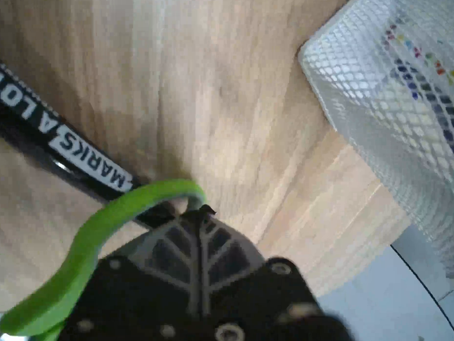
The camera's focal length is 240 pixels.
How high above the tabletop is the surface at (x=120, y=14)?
About 0.000 metres.
